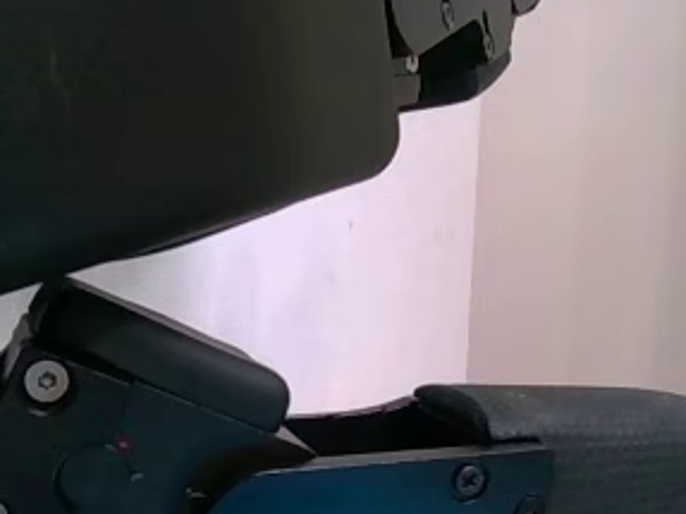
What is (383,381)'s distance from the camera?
453mm

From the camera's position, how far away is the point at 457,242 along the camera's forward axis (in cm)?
59.3

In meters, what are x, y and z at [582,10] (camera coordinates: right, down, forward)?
(0.150, -0.153, 0.614)

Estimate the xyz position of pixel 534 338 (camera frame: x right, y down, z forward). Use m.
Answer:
(0.129, 0.056, 0.637)

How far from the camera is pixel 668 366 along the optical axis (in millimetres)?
612

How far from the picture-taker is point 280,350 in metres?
0.34

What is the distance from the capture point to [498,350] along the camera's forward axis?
2.110ft

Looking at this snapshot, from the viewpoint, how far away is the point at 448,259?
56.8cm

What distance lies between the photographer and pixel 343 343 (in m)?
0.40

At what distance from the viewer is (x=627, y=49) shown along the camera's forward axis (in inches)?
23.99

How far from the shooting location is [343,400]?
1.306 feet

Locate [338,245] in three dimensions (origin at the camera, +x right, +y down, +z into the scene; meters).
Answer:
(-0.002, -0.004, 0.387)
